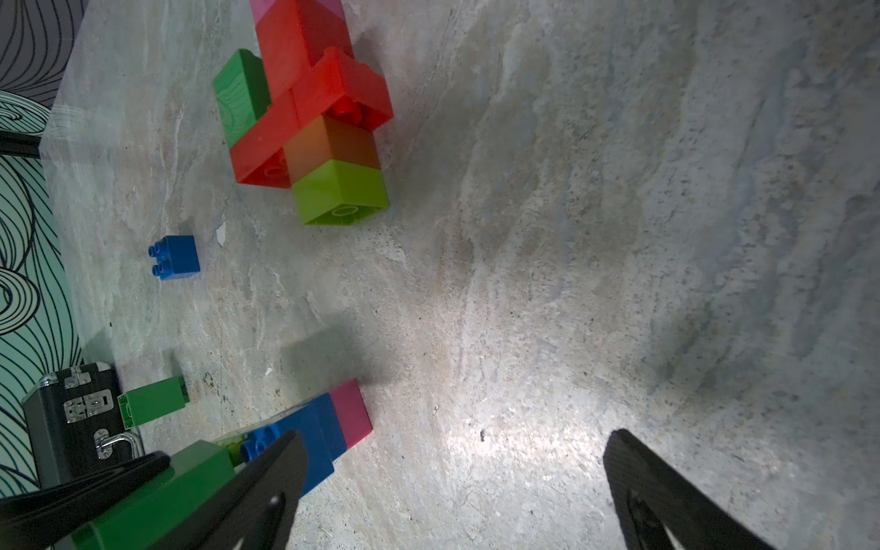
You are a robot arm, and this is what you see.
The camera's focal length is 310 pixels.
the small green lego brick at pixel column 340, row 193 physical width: 44 mm.
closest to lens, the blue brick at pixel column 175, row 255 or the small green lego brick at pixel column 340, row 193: The small green lego brick.
